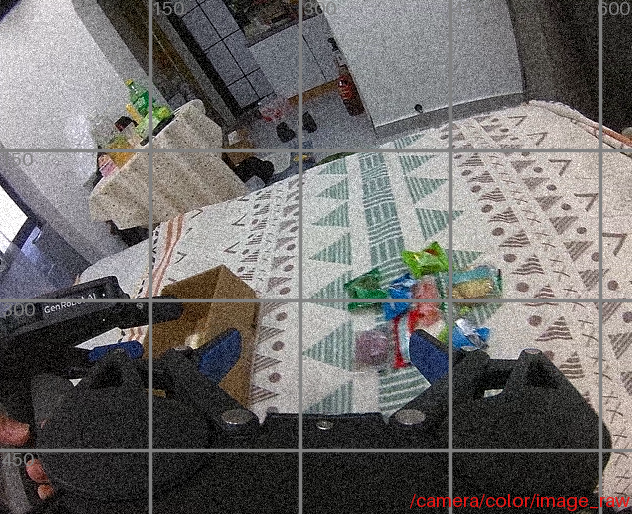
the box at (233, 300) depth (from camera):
39.4 cm
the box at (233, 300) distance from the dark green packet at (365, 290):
18.0 cm
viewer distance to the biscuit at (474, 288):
30.8 cm
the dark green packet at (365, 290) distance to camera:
36.3 cm
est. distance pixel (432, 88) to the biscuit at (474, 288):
139.6 cm
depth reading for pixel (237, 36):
233.2 cm
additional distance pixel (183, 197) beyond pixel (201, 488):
87.6 cm
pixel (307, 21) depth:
188.7 cm
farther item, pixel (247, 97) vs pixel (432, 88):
pixel (247, 97)
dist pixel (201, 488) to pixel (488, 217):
43.7 cm
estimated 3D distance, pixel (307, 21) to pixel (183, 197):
207.3 cm
